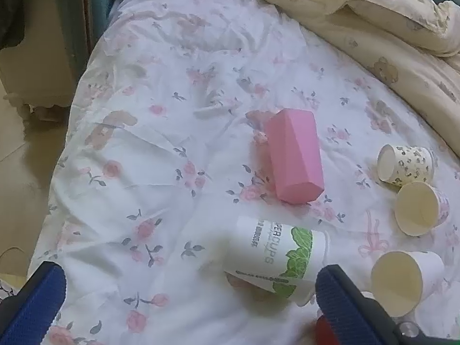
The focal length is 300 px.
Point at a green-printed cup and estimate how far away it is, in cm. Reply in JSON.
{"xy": [275, 257], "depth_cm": 22.2}
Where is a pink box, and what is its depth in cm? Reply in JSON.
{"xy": [296, 156], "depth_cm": 29.4}
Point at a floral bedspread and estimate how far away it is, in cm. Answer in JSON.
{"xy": [188, 113], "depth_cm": 35.2}
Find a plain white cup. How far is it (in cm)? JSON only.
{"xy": [404, 281], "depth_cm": 22.4}
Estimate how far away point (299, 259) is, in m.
0.217
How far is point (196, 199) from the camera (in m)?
0.308
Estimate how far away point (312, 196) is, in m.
0.301
